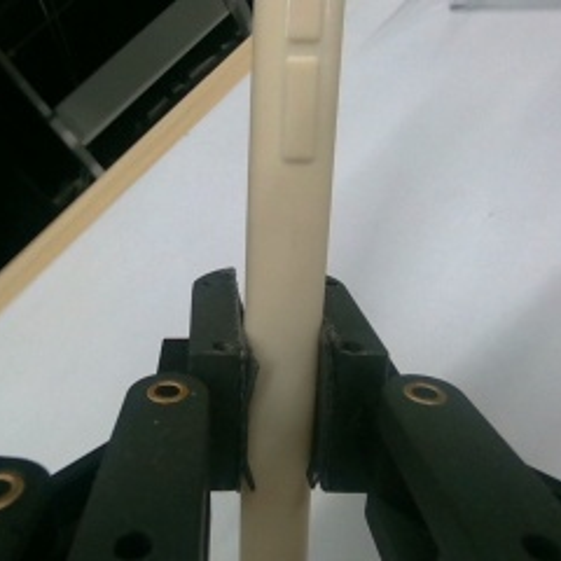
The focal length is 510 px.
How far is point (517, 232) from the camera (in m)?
0.206
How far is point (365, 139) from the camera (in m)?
0.288
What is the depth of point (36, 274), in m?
0.410
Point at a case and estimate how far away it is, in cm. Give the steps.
Pixel: (291, 176)
Edges: (247, 279), (324, 281)
Size in pixels = sqrt((324 - 247)^2 + (281 - 279)^2) = 77 px
Real size: about 1.2 cm
Depth = focal length * real size / size in pixels = 510 * 1.2 / 77 = 7.9 cm
